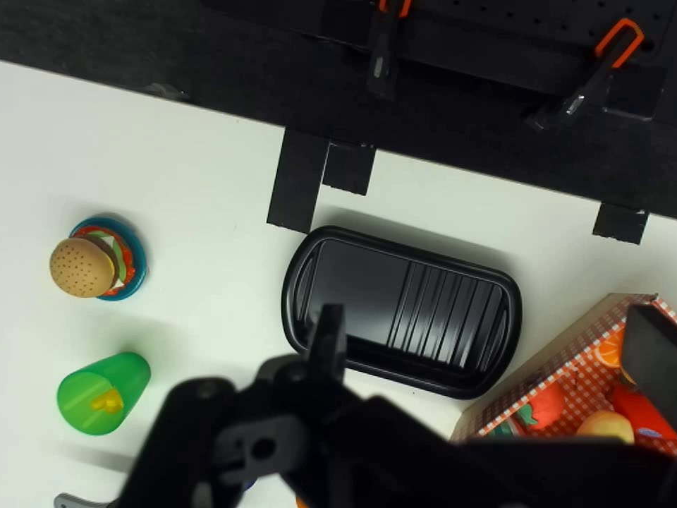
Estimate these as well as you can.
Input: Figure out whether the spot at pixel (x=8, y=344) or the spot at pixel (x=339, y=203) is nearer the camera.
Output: The spot at pixel (x=339, y=203)
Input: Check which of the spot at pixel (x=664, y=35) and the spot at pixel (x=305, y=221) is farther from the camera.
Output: The spot at pixel (x=305, y=221)
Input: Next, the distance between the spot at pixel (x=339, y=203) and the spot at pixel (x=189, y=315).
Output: Approximately 9.1 inches
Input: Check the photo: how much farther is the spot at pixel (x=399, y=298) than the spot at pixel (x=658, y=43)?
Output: Approximately 4.8 inches
